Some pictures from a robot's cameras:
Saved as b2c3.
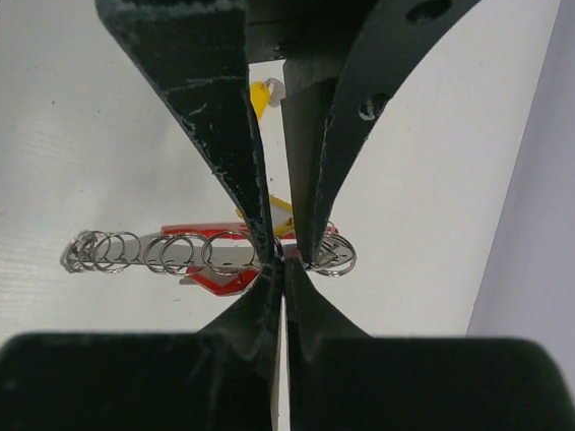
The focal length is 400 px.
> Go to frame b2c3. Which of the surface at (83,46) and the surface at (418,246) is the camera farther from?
The surface at (418,246).
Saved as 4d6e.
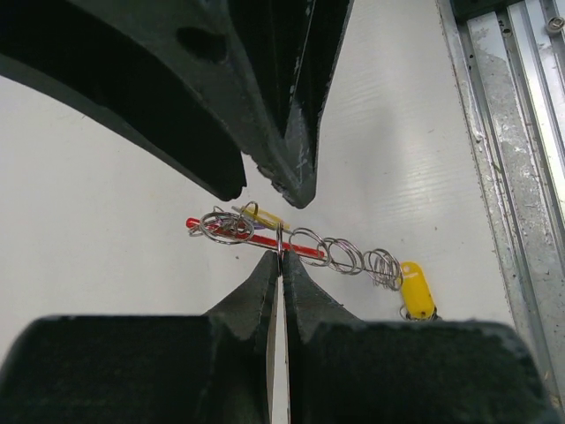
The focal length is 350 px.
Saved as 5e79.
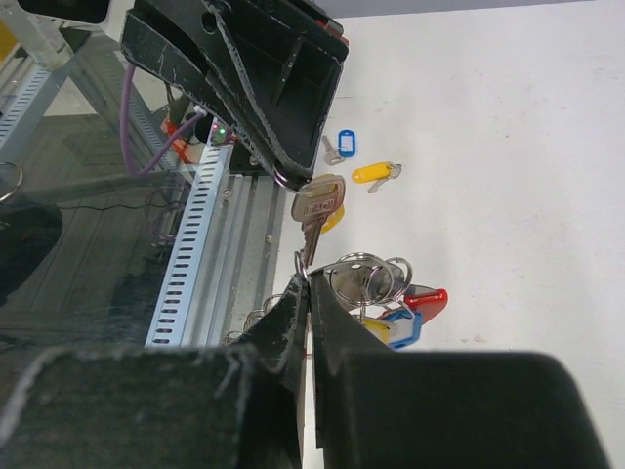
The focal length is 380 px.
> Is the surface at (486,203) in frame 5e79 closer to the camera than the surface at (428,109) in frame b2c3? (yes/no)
Yes.
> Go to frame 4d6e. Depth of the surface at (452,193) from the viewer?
289 mm.
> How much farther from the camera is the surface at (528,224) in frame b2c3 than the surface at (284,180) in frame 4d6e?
551 mm.
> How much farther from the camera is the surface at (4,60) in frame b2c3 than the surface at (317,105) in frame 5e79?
71 mm.
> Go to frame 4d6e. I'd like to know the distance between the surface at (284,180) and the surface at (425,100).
245 mm.
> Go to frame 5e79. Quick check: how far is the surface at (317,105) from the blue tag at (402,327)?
112 mm.
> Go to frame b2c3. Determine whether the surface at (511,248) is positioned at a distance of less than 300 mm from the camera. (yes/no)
No.
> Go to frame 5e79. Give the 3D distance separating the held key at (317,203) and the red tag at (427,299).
71 mm.
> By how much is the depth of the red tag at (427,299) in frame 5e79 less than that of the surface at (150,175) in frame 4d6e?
219 mm.
